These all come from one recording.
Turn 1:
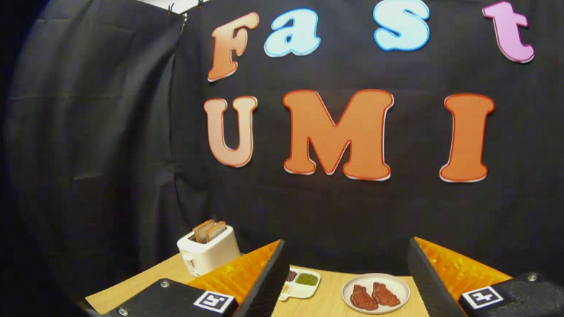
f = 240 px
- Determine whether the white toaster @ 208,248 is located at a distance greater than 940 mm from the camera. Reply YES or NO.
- NO
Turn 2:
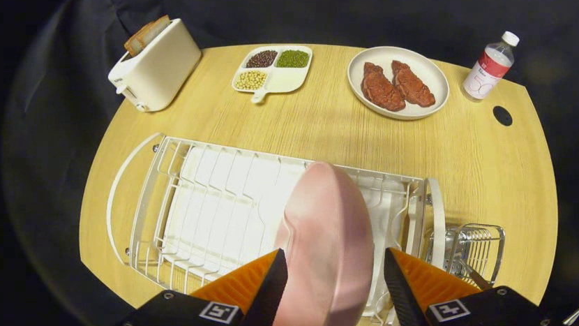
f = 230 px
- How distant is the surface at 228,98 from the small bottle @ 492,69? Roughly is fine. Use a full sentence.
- The 3D distance between the small bottle @ 492,69 and the surface at 228,98 comes to 505 mm.
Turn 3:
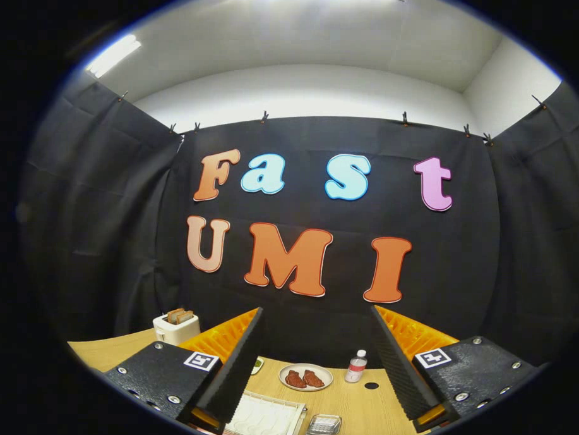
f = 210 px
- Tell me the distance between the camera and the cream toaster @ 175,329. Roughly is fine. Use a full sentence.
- The image puts the cream toaster @ 175,329 at a depth of 558 mm.
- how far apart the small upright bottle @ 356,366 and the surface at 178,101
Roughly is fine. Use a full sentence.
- The actual distance between the small upright bottle @ 356,366 and the surface at 178,101 is close to 2636 mm.
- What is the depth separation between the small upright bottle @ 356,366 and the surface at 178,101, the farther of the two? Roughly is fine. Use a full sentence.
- The surface at 178,101 sits deeper in the scene than the small upright bottle @ 356,366, by 1116 mm.
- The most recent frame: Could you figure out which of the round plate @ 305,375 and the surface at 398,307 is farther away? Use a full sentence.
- Of the round plate @ 305,375 and the surface at 398,307, the one farther from the camera is the surface at 398,307.
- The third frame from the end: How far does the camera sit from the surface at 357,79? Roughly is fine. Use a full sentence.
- In camera coordinates, the surface at 357,79 has a depth of 647 mm.
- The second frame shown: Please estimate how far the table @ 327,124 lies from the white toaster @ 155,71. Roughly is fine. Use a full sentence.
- The table @ 327,124 and the white toaster @ 155,71 sit about 377 mm from each other.
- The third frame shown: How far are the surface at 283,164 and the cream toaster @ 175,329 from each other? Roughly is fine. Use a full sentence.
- The Euclidean distance from the surface at 283,164 to the cream toaster @ 175,329 measures 925 mm.
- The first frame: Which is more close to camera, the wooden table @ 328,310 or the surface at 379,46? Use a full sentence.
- When the wooden table @ 328,310 and the surface at 379,46 are compared by distance to the camera, the closer is the wooden table @ 328,310.
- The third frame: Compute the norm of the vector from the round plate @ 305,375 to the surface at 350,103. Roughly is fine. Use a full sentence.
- In the real scene, the round plate @ 305,375 and the surface at 350,103 are separated by 1550 mm, point to point.
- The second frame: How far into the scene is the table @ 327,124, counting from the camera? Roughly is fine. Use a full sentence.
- The distance from the camera to the table @ 327,124 is 373 mm.
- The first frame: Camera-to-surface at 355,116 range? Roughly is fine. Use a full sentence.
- The scene depth at the surface at 355,116 is 659 mm.
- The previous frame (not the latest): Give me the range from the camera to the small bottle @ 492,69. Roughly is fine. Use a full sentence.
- From the lens, the small bottle @ 492,69 is about 237 mm away.
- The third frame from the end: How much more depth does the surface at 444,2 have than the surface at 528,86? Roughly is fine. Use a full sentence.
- The difference in camera distance, the surface at 444,2 minus the surface at 528,86, is 88 mm.
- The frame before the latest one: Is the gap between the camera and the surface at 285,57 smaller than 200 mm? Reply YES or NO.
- NO
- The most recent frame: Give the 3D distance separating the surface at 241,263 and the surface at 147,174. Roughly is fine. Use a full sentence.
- The surface at 147,174 lies at a distance from the surface at 241,263 of about 851 mm.
